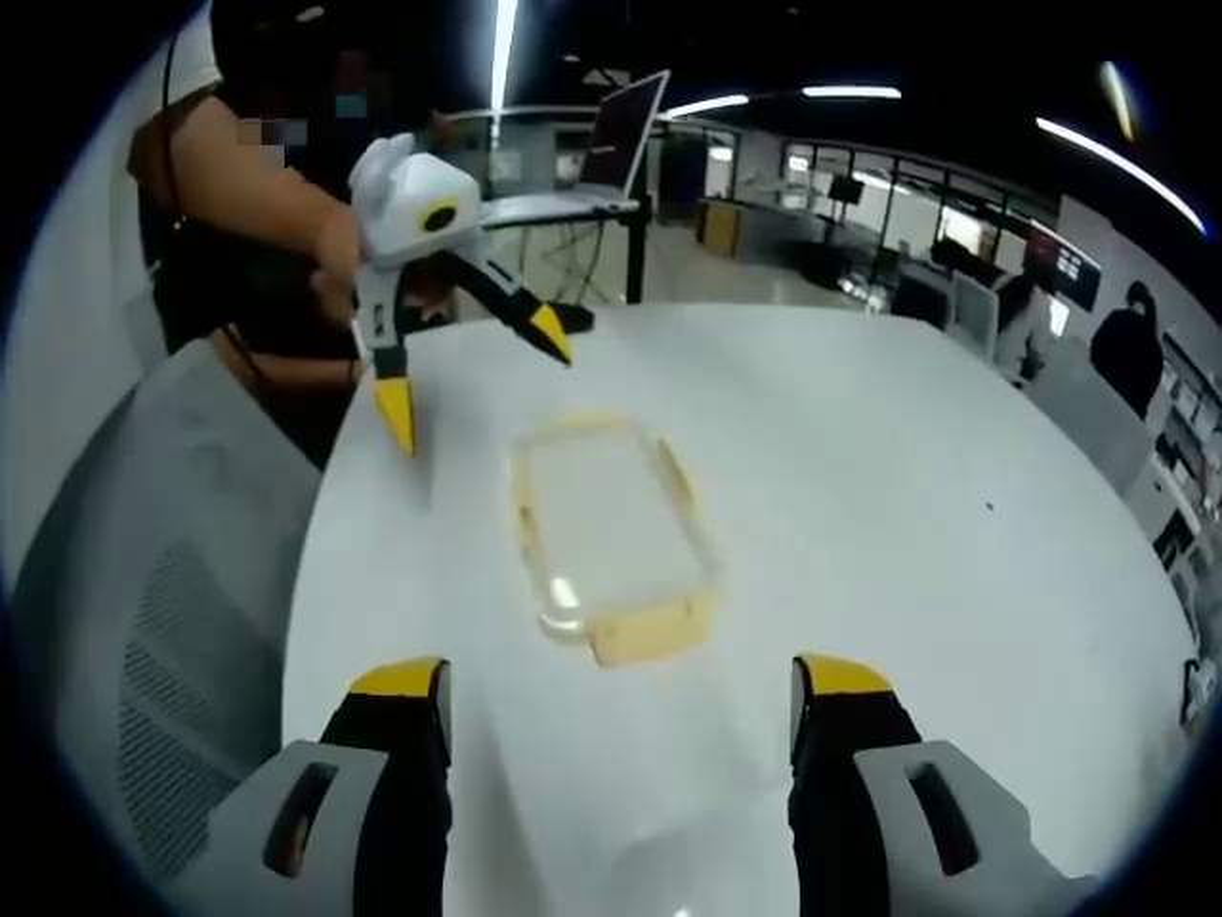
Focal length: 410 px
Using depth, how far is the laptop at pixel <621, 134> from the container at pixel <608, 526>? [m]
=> 0.654 m
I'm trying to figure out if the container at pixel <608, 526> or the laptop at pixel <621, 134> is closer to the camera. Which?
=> the container
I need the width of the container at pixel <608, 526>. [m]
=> 0.114 m
